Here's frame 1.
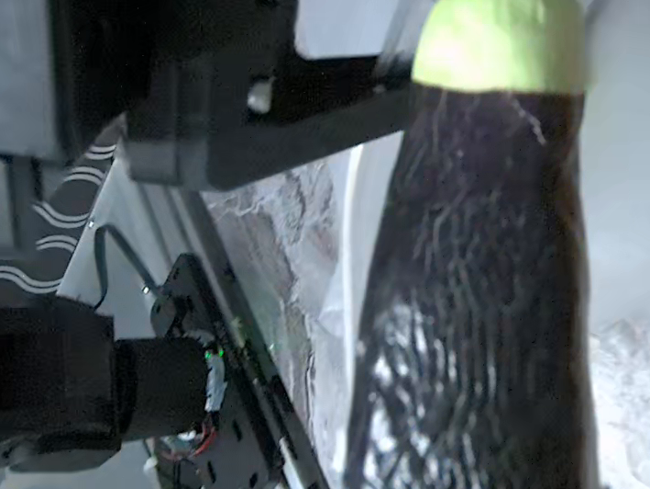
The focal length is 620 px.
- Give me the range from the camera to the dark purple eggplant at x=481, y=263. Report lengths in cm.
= 7.2
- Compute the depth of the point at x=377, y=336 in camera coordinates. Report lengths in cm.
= 7.7
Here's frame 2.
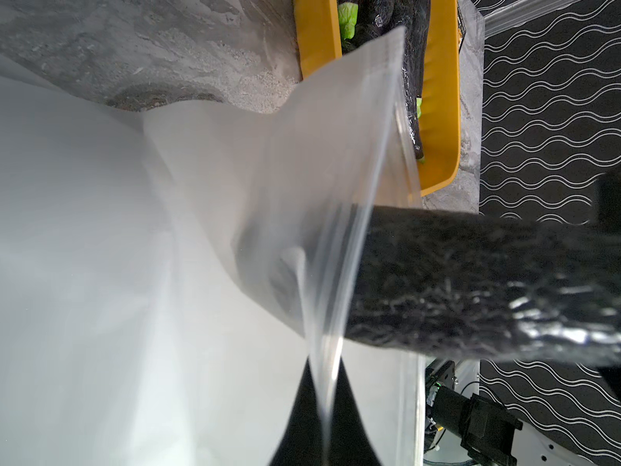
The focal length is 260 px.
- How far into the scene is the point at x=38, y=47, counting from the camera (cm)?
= 15.2
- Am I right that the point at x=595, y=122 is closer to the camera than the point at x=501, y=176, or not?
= Yep.
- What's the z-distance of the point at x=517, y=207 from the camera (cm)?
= 61.0
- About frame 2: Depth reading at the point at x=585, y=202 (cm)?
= 51.4
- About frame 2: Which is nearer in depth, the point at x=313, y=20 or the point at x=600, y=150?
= point at x=313, y=20
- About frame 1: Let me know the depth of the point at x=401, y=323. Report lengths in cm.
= 7.5
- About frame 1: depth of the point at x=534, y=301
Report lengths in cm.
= 6.9
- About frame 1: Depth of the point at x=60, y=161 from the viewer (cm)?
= 11.8
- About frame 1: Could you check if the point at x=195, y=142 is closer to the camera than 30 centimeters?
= Yep.
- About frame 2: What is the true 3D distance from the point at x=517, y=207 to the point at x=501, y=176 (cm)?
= 8.4
